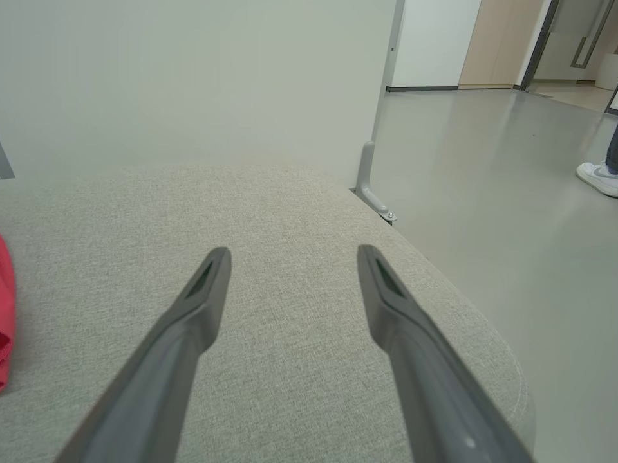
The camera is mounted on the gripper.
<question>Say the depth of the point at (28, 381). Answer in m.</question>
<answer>0.18 m</answer>
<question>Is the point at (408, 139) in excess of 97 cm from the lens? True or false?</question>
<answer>True</answer>
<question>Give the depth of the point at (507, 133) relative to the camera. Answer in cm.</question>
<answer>260 cm</answer>
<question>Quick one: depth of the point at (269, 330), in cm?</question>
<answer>24 cm</answer>
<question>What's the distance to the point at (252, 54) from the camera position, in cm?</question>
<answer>75 cm</answer>
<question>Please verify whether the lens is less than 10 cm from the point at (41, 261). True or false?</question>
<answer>False</answer>
